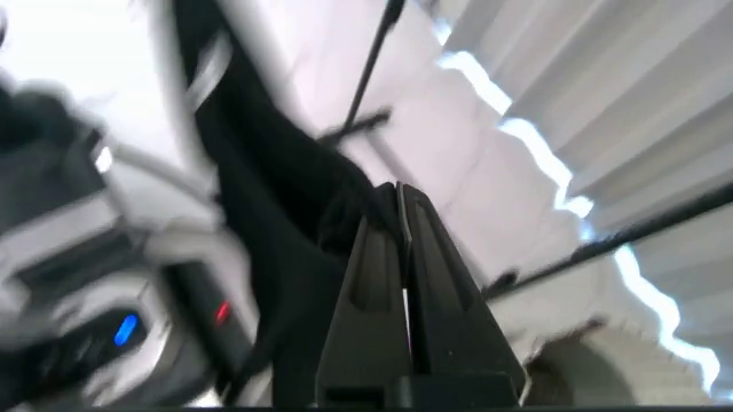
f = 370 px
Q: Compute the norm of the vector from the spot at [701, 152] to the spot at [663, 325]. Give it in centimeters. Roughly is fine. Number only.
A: 65
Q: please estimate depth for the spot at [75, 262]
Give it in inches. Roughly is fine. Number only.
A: 18
